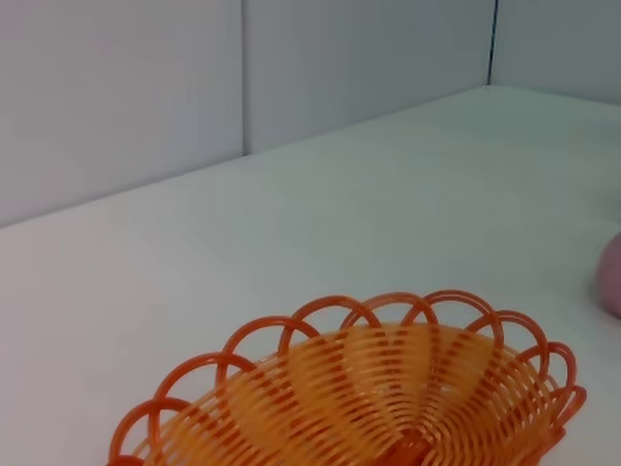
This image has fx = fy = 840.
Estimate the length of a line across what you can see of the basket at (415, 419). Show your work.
Physical size ≈ 14.4 cm
Opposite edges: (137, 407), (580, 407)
Size in the image = 580 - 137 = 443 px
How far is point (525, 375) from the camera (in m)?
0.318
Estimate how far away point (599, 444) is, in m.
0.327
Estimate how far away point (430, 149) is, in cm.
68.5
